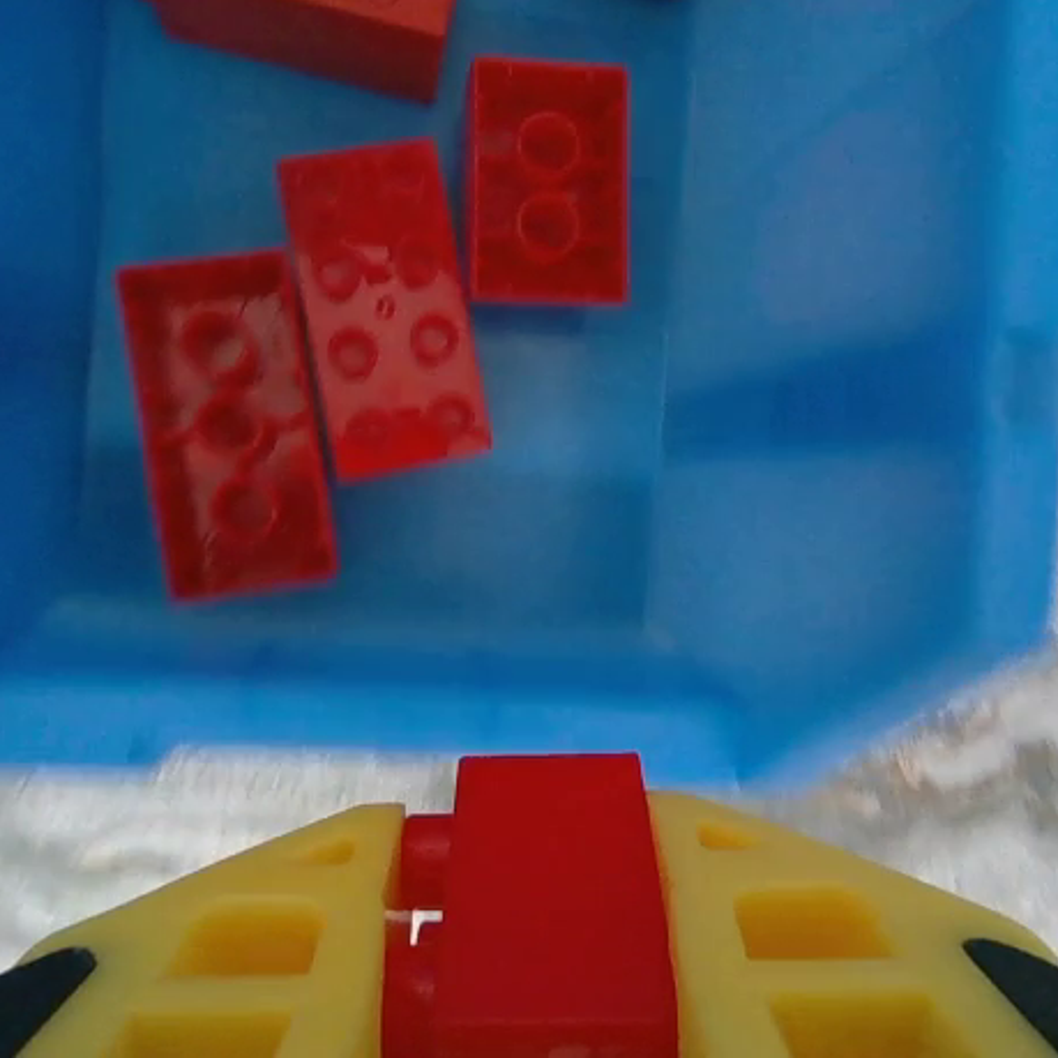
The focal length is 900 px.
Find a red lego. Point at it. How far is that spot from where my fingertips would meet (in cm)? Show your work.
Where the fingertips would meet: pixel (525, 846), depth ~ 9.3 cm
Red lego: pixel (549, 874), depth ~ 7.0 cm
Ahead = object depth - fingertip depth = 7.0 - 9.3 = -2.3 cm
Right of the fingertips ~ 0.2 cm
Down from the fingertips ~ -0.7 cm
Distance = sqrt(ahead**2 + right**2 + down**2) = sqrt((-2.3)**2 + 0.2**2 + (-0.7)**2) = 2.4 cm
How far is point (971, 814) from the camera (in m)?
0.226
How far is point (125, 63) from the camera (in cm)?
18.6
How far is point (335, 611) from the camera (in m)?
0.197
